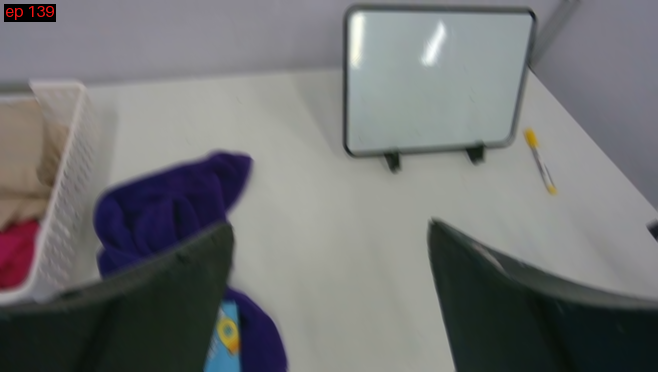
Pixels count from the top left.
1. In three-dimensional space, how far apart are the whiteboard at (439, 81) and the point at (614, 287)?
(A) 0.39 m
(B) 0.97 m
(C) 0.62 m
A
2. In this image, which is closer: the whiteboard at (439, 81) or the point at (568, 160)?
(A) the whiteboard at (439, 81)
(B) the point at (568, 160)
A
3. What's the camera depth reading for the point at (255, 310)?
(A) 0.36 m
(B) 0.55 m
A
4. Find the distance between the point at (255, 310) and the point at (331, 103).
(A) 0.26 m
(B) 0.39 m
B
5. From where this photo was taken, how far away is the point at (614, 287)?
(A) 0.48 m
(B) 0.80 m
A
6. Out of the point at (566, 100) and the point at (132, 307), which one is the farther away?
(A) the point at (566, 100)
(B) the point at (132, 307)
A
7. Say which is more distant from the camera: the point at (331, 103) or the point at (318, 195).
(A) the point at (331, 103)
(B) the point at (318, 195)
A
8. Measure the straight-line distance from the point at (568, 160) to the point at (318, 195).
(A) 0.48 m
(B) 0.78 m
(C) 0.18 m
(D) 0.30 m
A
